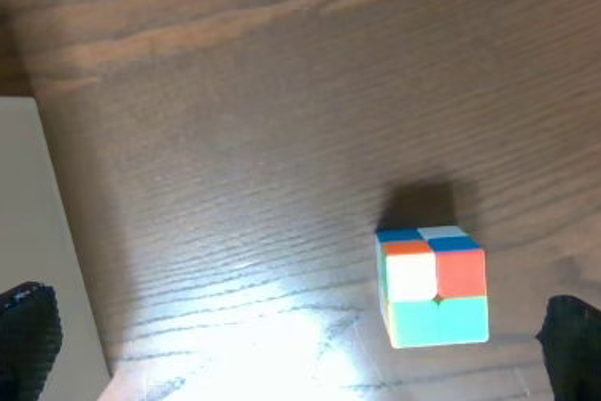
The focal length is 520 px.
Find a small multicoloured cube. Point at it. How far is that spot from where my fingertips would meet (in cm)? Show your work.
Where the fingertips would meet: pixel (294, 330), depth ≈ 9.5 cm
Small multicoloured cube: pixel (433, 285), depth ≈ 26.2 cm
Ahead = object depth - fingertip depth = 26.2 - 9.5 = 16.7 cm
Right of the fingertips ≈ 7.0 cm
Down from the fingertips ≈ 3.9 cm
Total distance = √(ahead² + right² + down²) = √(16.7² + 7.0² + 3.9²) = 18.5 cm
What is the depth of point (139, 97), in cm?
31.3
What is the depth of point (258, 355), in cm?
32.1
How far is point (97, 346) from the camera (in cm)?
32.2
